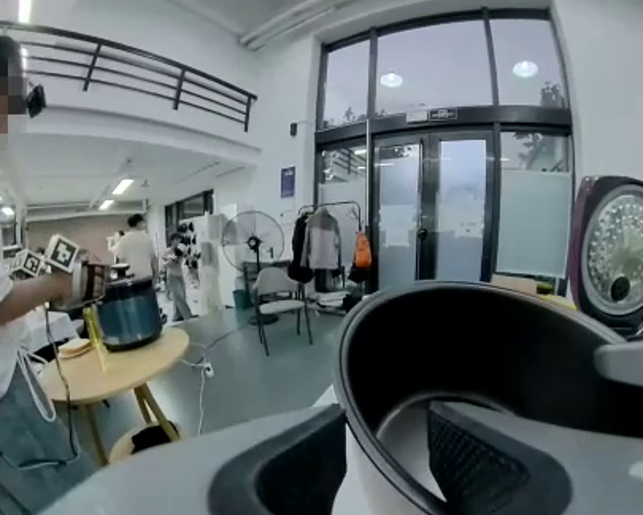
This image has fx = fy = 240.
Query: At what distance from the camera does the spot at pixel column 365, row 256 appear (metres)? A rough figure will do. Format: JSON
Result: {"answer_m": 2.9}
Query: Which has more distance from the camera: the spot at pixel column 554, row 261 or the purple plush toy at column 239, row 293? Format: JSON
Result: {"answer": null}
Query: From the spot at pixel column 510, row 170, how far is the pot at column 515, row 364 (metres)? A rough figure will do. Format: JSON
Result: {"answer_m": 3.1}
